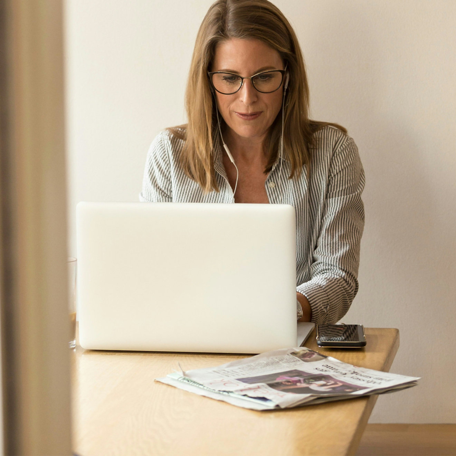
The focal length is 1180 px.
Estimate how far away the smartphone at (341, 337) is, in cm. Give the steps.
Edge pixels: (316, 336), (365, 335)
Real size across the line of sight ≈ 7.3 cm
Size in the image = √((365 - 316)² + (336 - 335)²) = 49 px
Distance from the camera = focal length × real size / size in the image = 1180 × 7.3 / 49 = 175.8 cm
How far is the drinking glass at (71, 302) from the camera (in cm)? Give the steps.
Edge pixels: (71, 257), (71, 348)
Real size across the line of sight ≈ 13.0 cm
Size in the image = 348 - 257 = 91 px
Distance from the camera = focal length × real size / size in the image = 1180 × 13.0 / 91 = 168.6 cm
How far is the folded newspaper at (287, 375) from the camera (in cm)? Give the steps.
Edge pixels: (157, 380), (418, 379)
Real size across the line of sight ≈ 34.9 cm
Size in the image = √((418 - 157)² + (380 - 379)²) = 261 px
Distance from the camera = focal length × real size / size in the image = 1180 × 34.9 / 261 = 157.8 cm
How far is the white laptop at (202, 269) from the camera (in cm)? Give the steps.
Edge pixels: (77, 276), (295, 279)
Real size across the line of sight ≈ 31.6 cm
Size in the image = √((295 - 77)² + (279 - 276)²) = 218 px
Distance from the camera = focal length × real size / size in the image = 1180 × 31.6 / 218 = 171.0 cm
